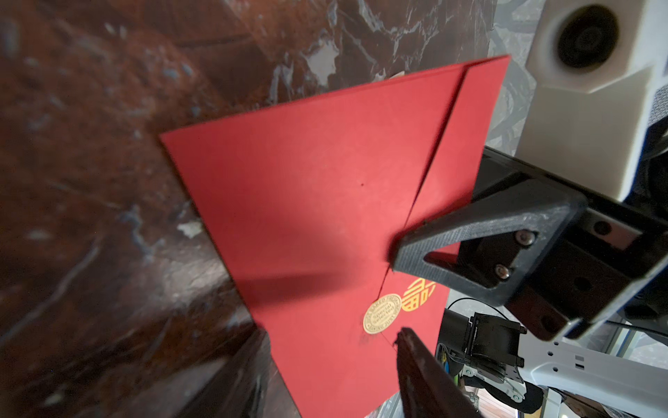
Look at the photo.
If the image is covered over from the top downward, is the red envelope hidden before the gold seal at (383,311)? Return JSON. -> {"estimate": "yes"}
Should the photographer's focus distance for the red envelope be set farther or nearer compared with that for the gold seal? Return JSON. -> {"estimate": "nearer"}
